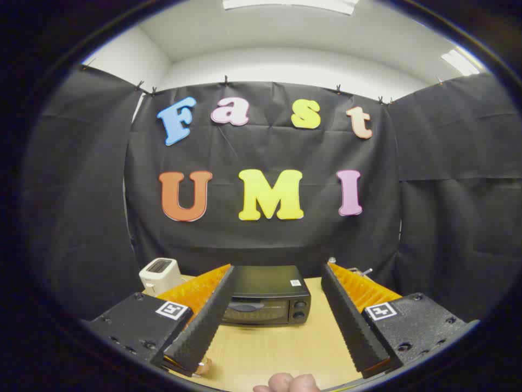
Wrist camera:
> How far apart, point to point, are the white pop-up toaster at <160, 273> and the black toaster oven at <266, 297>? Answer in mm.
445
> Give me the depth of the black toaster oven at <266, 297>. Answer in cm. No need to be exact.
42
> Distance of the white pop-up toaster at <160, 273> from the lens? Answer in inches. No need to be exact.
22
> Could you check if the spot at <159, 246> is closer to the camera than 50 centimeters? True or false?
false
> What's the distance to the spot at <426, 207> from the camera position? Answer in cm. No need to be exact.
72
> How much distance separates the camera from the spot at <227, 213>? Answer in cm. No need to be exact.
95
